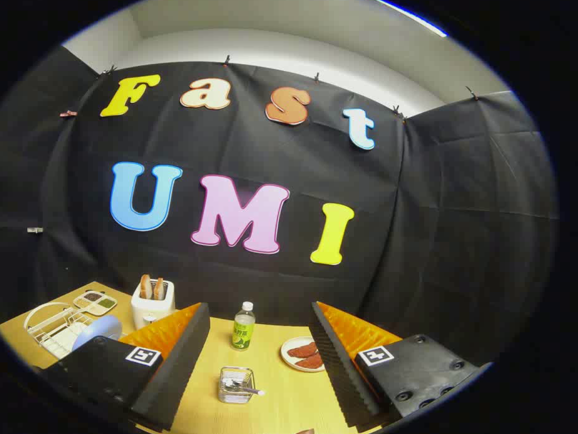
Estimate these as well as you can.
### What's the distance between the surface at [127, 107] and the surface at [300, 148]? Use cm. Round it. Say it as you would aloud.
Eighty-five centimetres.

### I'd like the distance from the camera to the surface at [127, 107]. Use cm. Round it. Say it as you would aloud.
Fifty-nine centimetres.

### Find the distance between the surface at [300, 148] and the camera. Use cm. Round it. Say it as you would aloud.
Seventy-nine centimetres.

